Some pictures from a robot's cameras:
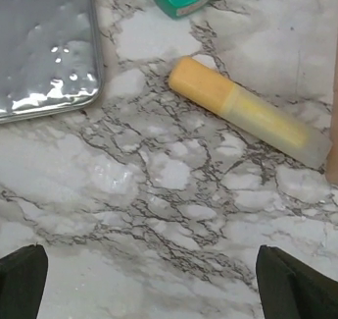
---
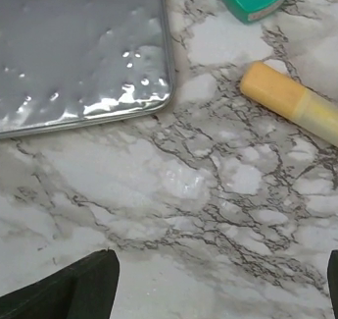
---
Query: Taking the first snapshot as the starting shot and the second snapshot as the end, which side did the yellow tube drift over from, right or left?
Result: Left
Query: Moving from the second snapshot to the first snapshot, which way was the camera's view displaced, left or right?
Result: Right
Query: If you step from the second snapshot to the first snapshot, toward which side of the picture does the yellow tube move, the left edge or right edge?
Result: Left edge
